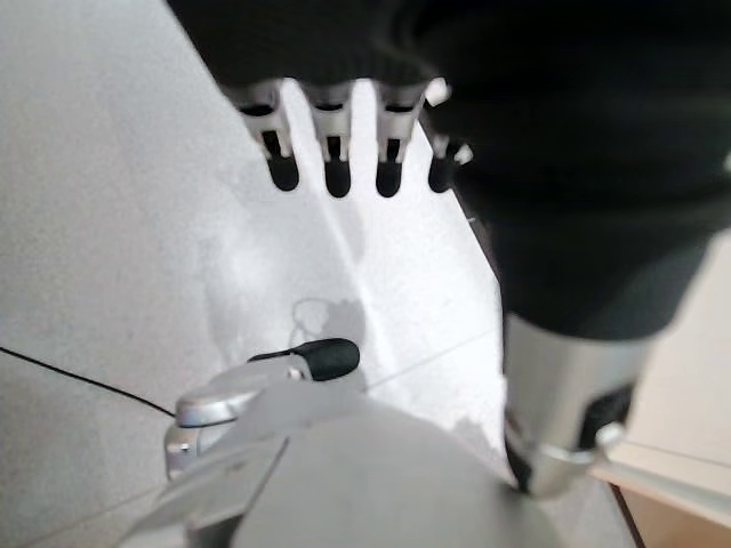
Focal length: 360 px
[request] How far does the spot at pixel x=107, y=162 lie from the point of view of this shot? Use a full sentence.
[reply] Relative to the camera, the spot at pixel x=107, y=162 sits at a depth of 65.5 centimeters.
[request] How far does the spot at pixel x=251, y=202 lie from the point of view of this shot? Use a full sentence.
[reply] Relative to the camera, the spot at pixel x=251, y=202 sits at a depth of 70.2 centimeters.
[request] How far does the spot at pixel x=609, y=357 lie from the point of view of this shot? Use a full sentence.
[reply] Relative to the camera, the spot at pixel x=609, y=357 sits at a depth of 6.6 centimeters.
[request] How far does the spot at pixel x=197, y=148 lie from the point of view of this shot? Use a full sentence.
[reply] Relative to the camera, the spot at pixel x=197, y=148 sits at a depth of 70.2 centimeters.
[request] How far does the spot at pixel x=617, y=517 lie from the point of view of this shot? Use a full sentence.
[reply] Relative to the camera, the spot at pixel x=617, y=517 sits at a depth of 69.5 centimeters.
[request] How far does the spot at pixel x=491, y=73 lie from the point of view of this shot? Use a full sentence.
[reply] Relative to the camera, the spot at pixel x=491, y=73 sits at a depth of 5.3 centimeters.
